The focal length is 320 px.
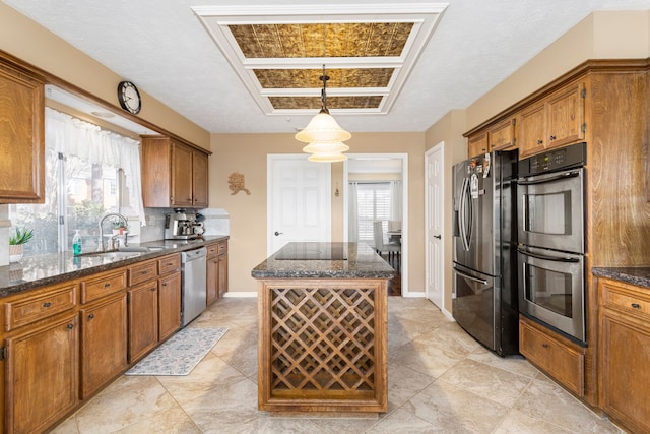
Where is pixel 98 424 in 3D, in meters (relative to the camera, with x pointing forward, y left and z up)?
(1.87, 1.35, -1.23)

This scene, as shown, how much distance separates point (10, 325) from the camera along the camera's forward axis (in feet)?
4.99

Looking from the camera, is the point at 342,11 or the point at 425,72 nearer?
the point at 342,11

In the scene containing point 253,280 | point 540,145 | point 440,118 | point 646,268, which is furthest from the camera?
point 253,280

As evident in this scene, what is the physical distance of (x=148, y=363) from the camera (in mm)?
2604

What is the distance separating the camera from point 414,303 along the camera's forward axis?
14.2 feet

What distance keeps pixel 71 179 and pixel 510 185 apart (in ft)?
12.5

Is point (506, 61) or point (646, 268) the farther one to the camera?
point (506, 61)

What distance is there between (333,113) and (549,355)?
10.2 ft

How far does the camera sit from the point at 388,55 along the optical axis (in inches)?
97.3

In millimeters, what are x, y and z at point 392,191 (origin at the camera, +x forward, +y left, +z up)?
(8742, -1874, 705)

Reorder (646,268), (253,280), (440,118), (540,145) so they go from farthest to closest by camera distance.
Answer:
(253,280)
(440,118)
(540,145)
(646,268)

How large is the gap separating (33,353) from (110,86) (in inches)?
81.3

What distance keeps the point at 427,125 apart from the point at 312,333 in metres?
3.30

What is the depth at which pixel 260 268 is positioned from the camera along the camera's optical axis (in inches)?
74.8

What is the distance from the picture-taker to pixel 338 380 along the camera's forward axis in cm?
194

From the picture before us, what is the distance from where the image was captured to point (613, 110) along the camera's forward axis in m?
1.92

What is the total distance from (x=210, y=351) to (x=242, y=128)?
2958 millimetres

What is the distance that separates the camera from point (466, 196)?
3.09 m

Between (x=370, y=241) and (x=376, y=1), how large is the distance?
289 inches

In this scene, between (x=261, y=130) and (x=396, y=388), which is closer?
(x=396, y=388)

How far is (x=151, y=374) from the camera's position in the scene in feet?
7.98

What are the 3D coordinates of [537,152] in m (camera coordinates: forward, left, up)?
(2.40, -1.62, 0.49)
